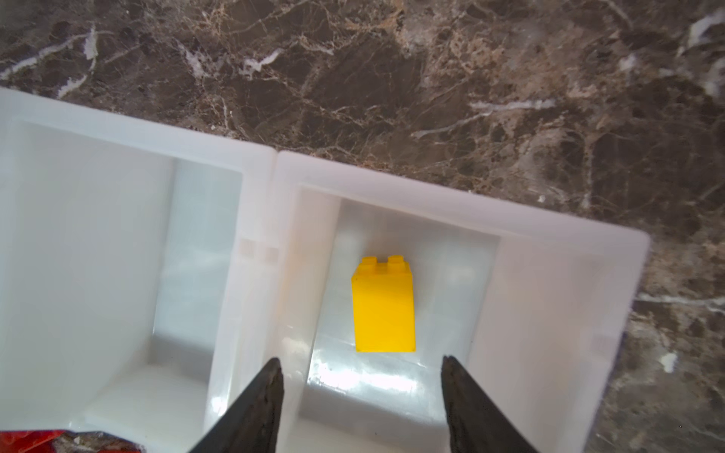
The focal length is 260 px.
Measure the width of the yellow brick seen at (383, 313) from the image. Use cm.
around 3.1 cm

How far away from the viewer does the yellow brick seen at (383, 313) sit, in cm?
around 13.1 cm

